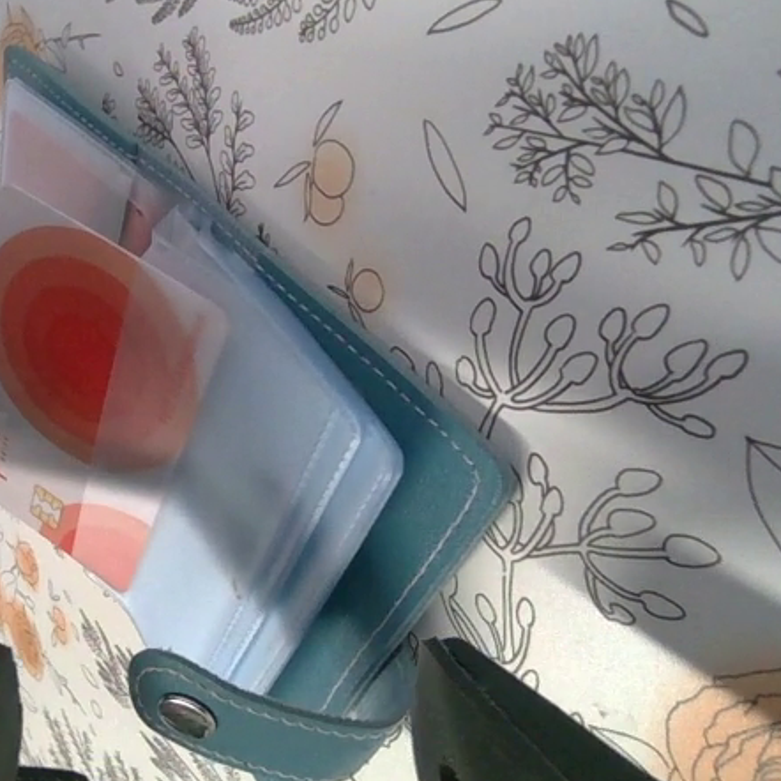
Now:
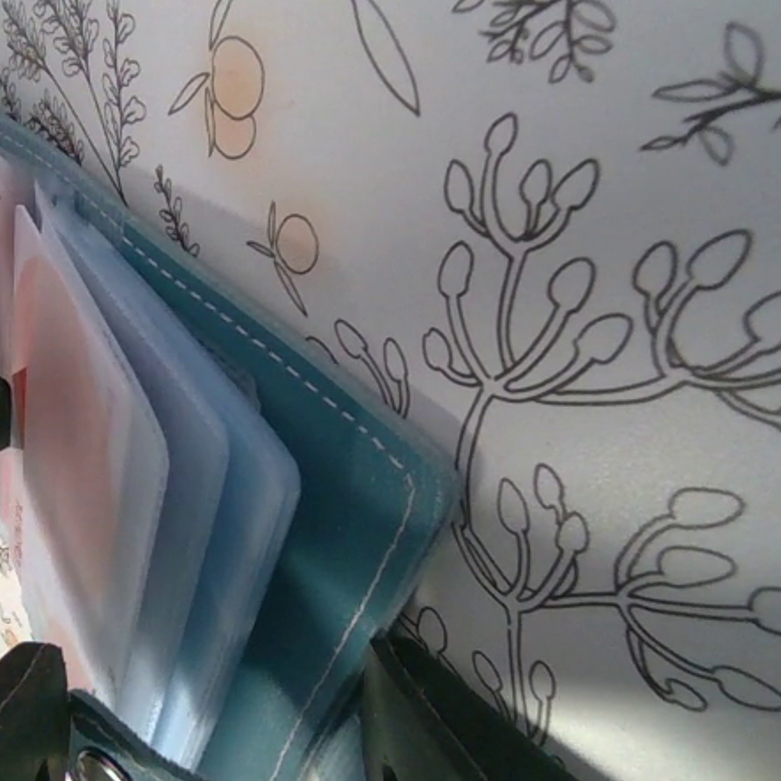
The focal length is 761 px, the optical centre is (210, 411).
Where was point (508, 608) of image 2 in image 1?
[504, 559]
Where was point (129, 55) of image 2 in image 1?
[246, 140]
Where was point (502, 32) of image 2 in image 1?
[525, 166]
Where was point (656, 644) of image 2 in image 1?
[604, 579]
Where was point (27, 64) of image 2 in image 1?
[153, 134]
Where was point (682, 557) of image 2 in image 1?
[623, 516]
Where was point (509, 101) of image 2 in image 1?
[526, 209]
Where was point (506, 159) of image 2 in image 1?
[522, 246]
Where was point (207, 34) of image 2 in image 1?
[312, 135]
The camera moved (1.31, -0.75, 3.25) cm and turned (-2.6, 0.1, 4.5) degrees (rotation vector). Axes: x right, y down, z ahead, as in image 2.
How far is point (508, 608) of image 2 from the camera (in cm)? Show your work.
Match in image 1: (504, 559)
Lens distortion: small
Without the rotation = (504, 559) rotated by (2.6, -0.1, -4.5) degrees = (510, 500)
Parallax in y = 500 - 608 = -108 px
Pixels from centre = 500 - 411 = 89 px
Depth = (focal length · move down - pixels from centre · move ahead) / parallax = (761 · (-0.75) - 89 · 3.25) / (-108) = (-570.75 - 289.25) / (-108) = -860 / (-108) = 8.0 cm
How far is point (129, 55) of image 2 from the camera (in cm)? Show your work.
Match in image 1: (246, 140)
Lens distortion: small
Without the rotation = (246, 140) rotated by (2.6, -0.1, -4.5) degrees = (222, 98)
Parallax in x = 222 - 129 = 93 px
Pixels from centre = 222 - 210 = 12 px
Depth = (focal length · move right - pixels from centre · move ahead) / parallax = (761 · 1.31 - 12 · 3.25) / 93 = (996.91 - 39) / 93 = 957.91 / 93 = 10.3 cm
